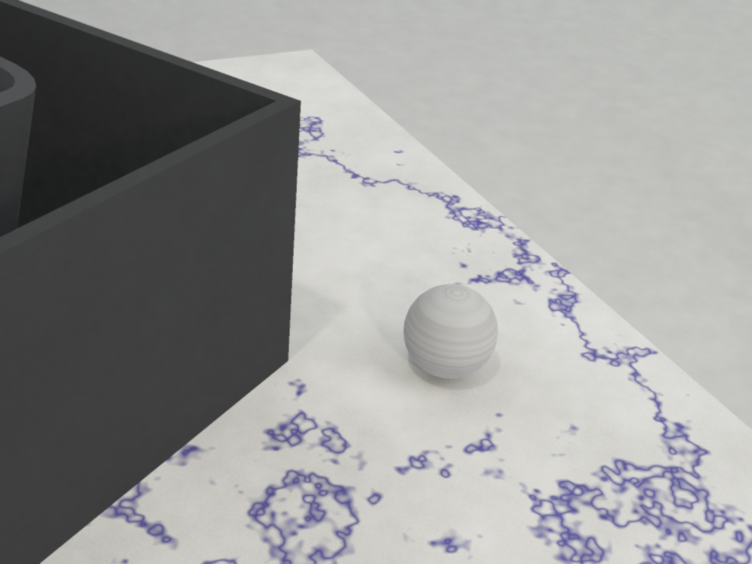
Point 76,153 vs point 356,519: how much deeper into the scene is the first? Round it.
3 inches
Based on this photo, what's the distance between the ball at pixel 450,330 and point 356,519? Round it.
3 inches
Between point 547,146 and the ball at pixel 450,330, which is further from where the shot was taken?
point 547,146
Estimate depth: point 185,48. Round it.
110 inches
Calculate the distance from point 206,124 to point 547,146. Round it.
85 inches
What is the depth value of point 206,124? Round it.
15 inches
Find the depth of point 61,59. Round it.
16 inches
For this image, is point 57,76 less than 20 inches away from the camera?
yes
